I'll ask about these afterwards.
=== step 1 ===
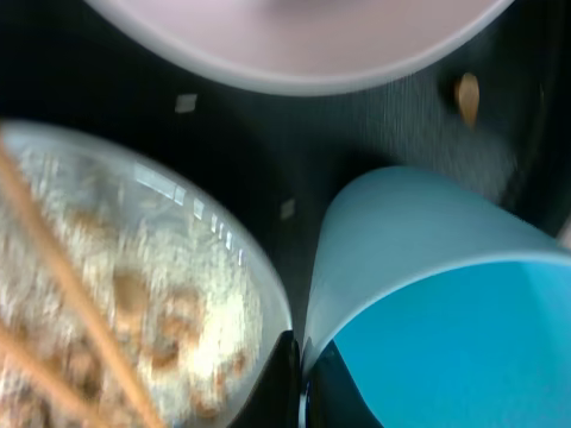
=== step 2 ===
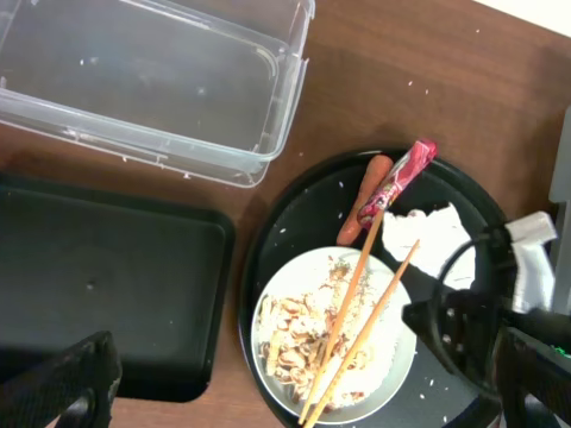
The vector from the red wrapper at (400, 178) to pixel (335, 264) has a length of 12.6 cm.
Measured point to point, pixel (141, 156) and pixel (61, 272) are 14.7 cm apart.
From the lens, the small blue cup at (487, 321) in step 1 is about 13.5 cm away.
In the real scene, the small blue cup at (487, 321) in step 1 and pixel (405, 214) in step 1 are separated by 6.0 cm, point to point.
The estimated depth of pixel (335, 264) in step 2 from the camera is 44.4 cm.
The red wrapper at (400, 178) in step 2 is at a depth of 44.4 cm.
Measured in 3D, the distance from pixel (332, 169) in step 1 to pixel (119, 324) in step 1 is 11.8 cm.
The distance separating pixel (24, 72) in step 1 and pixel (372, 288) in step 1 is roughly 13.8 cm.
